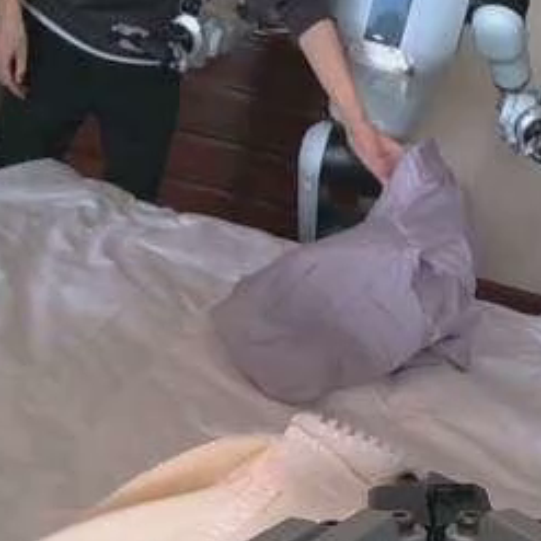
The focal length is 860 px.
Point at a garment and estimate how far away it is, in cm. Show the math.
Pixel: (134, 99)
Endpoints: (30, 94), (171, 132)
Size in pixels = sqrt((171 - 30)^2 + (132 - 94)^2) = 146 px
True size: about 30.5 cm
Distance from the camera = focal length * true size / size in pixels = 860 * 30.5 / 146 = 179.7 cm
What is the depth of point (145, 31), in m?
1.548
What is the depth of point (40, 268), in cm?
121.1
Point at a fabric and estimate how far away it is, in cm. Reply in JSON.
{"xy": [338, 344], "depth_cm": 123.1}
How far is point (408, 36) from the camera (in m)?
1.674
